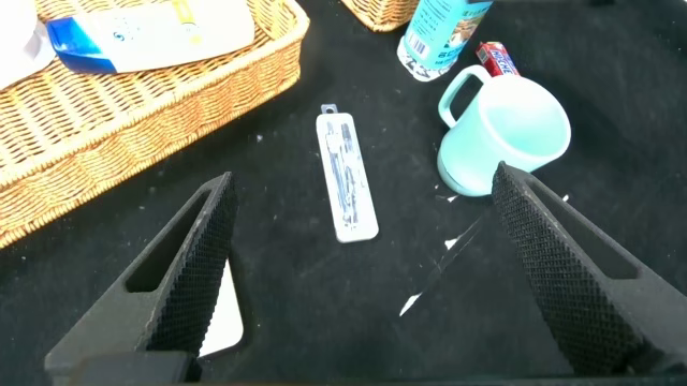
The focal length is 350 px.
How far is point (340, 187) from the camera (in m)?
0.317
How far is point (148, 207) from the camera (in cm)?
28.2
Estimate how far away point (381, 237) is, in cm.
30.9
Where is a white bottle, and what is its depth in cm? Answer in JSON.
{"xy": [167, 33], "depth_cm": 30.4}
